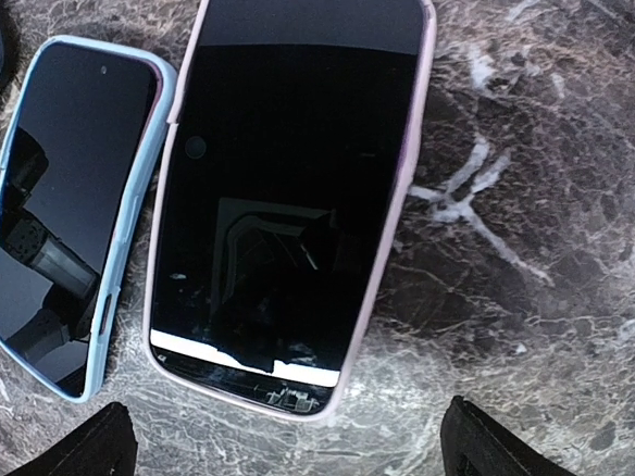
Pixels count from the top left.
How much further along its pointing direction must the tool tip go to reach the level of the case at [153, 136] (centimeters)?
It's 5.5 cm.
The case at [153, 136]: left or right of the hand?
I'd say left.
